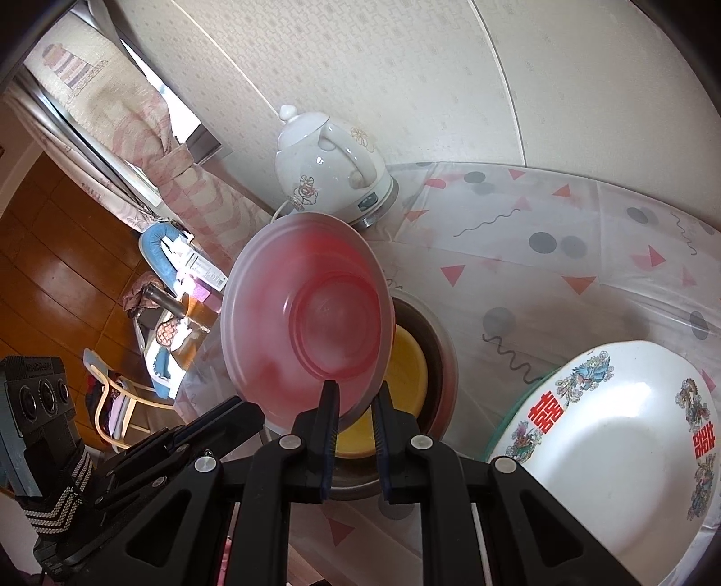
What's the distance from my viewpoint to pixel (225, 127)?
48.5 cm

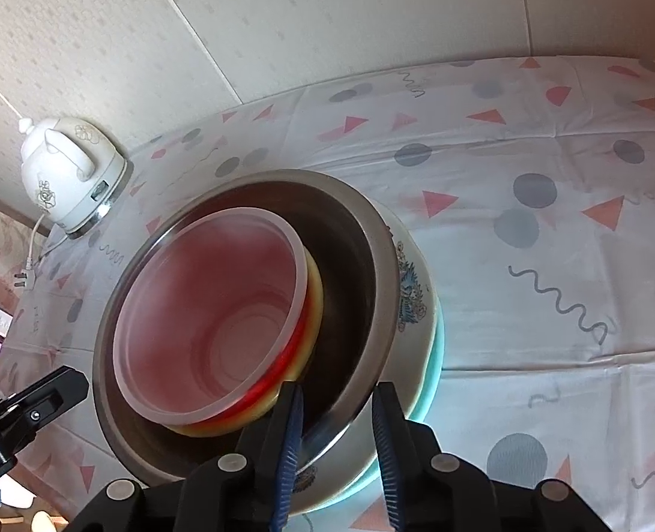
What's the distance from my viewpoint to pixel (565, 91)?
26.5 cm

